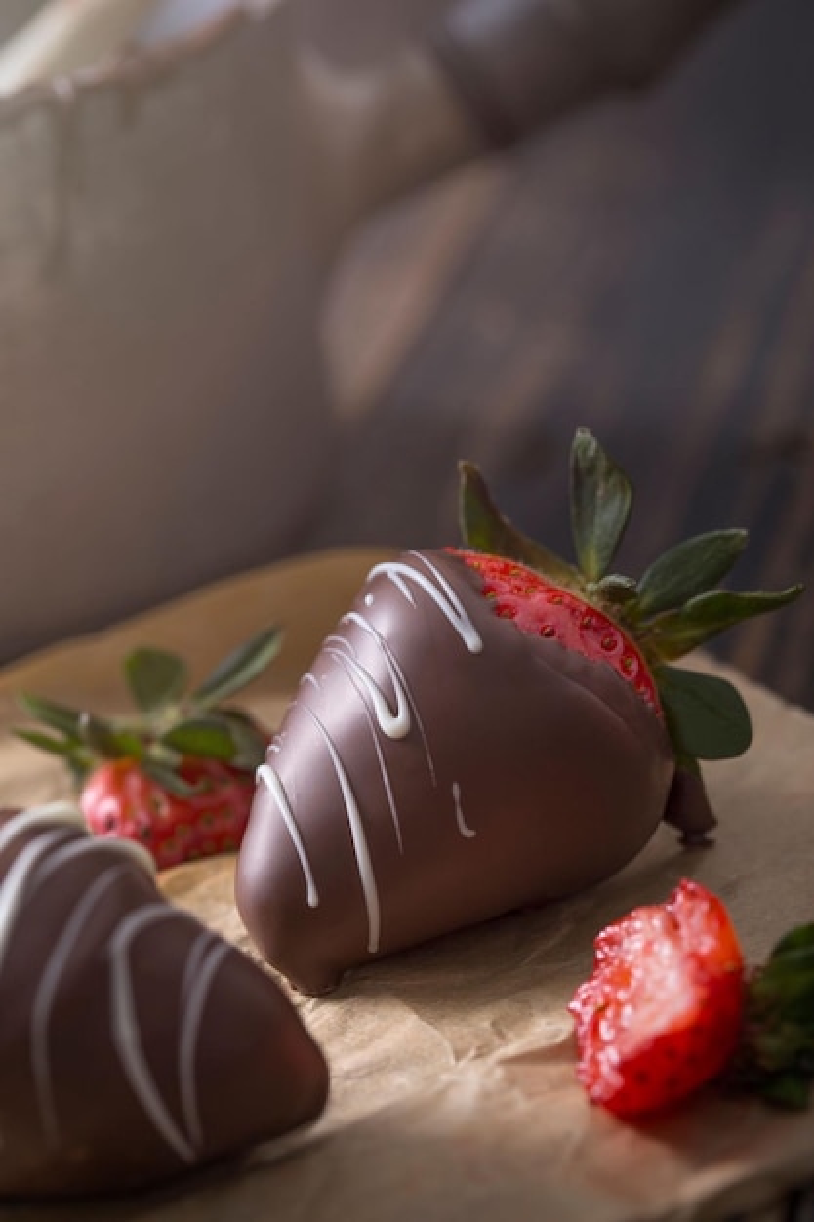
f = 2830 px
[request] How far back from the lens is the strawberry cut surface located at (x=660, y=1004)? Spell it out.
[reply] Twenty-three centimetres.
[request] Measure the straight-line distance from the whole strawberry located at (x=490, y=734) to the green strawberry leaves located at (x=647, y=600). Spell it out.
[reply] Two centimetres.
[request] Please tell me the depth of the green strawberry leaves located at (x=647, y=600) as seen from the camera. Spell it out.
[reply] Twenty-six centimetres.
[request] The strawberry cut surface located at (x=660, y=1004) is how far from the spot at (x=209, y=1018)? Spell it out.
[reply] Four centimetres.
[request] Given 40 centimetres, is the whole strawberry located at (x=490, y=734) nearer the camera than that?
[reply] Yes.
